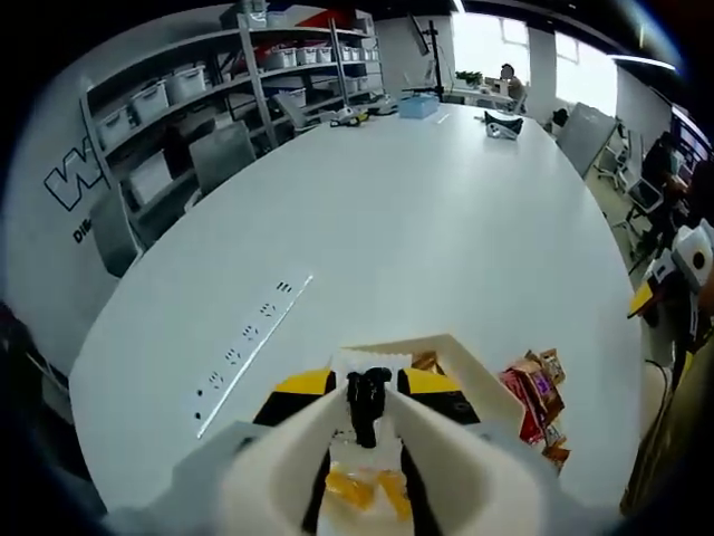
Input: Which one is closer up, pixel (362, 74) or the flush socket strip at (249, 341)?
Output: That would be the flush socket strip at (249, 341).
Input: Let me know the depth of pixel (436, 206). Round it.
Output: Approximately 41 cm.
Input: how much farther is pixel (403, 207) compared to pixel (468, 306)
Round it.
Output: The gap is 16 cm.
Input: Identify the one closer to the camera: pixel (511, 288) or pixel (204, 278).
Output: Pixel (511, 288).
Input: What is the distance between the camera and pixel (334, 398)? Round it.
Output: I'd say 9 cm.
